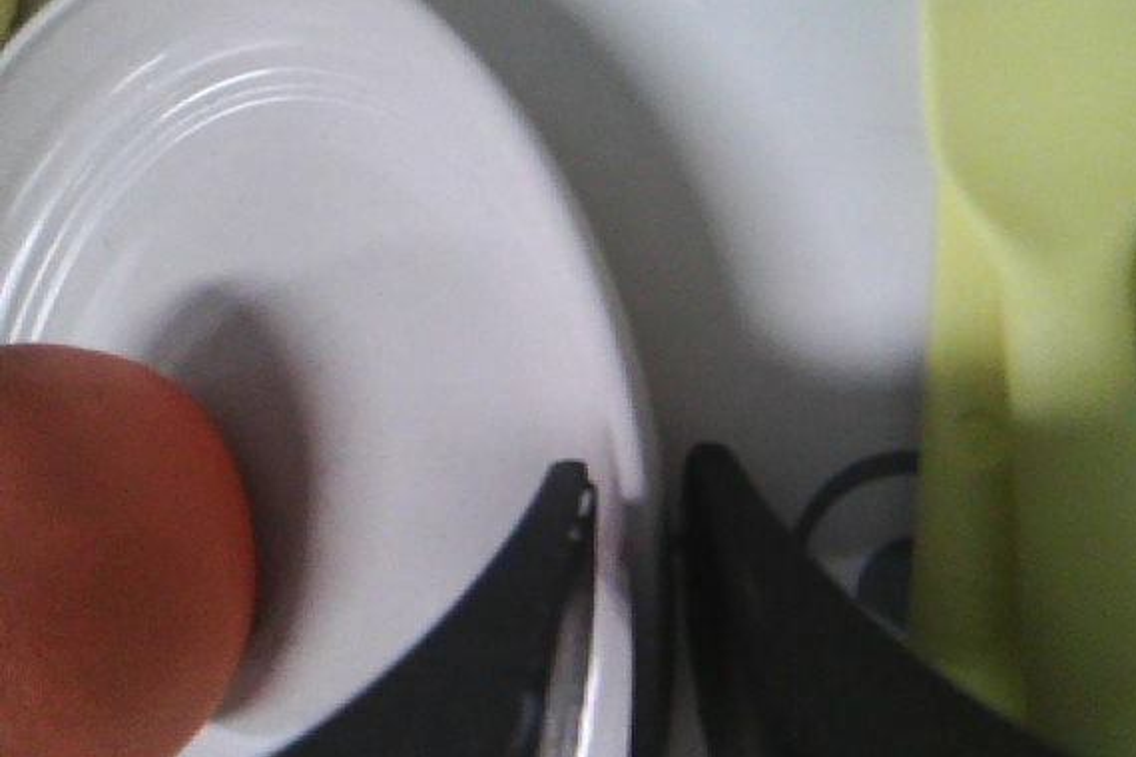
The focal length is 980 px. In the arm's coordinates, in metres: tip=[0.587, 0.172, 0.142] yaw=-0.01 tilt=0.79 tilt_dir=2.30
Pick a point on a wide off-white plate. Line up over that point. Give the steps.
Wide off-white plate: pixel (276, 194)
Spot straight below the gripper: (656, 529)
Error right in the picture ≈ -0.075 m
Error up in the picture ≈ 0.054 m
Picture right, in the arm's axes = (cos(yaw), sin(yaw)) = (cos(-0.01), sin(-0.01)) = (1.000, -0.010)
Picture up, in the arm's axes = (-sin(yaw), cos(yaw)) = (0.010, 1.000)
Move = error right · picture right + error up · picture up = -0.075 · (1.000, -0.010) + 0.054 · (0.010, 1.000) = (-0.074, 0.055) m
New position = tip + move = (0.587, 0.172) + (-0.074, 0.055) = (0.513, 0.227) m
Distance to move = √((-0.074)² + 0.055²) = 0.092 m
Lined up before the move (within 0.02 m)? 0.092 ≥ 0.02, so no
